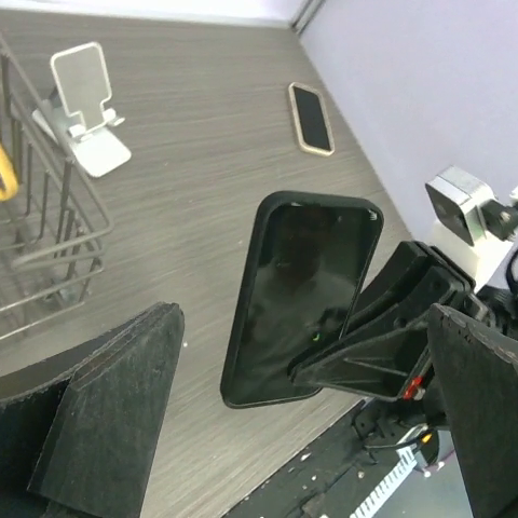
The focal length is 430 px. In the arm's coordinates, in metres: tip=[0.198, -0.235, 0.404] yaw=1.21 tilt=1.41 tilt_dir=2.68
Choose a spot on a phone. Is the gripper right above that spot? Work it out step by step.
Phone: at (314, 242)
Spot straight below the gripper: (106, 432)
Gap right in the picture ~ 0.033 m
Gap up in the picture ~ 0.063 m
Picture right, in the arm's axes = (cos(yaw), sin(yaw)) = (cos(1.21), sin(1.21)) = (0.353, 0.936)
Picture up, in the arm's axes = (-sin(yaw), cos(yaw)) = (-0.936, 0.353)
Move = gap right * picture right + gap up * picture up = 0.033 * (0.353, 0.936) + 0.063 * (-0.936, 0.353) = (-0.047, 0.053) m
New position = tip + move = (0.198, -0.235) + (-0.047, 0.053) = (0.151, -0.182) m
Distance to move = sqrt((-0.047)**2 + 0.053**2) = 0.071 m
Lined up (within 0.02 m)? 0.071 >= 0.02, so no
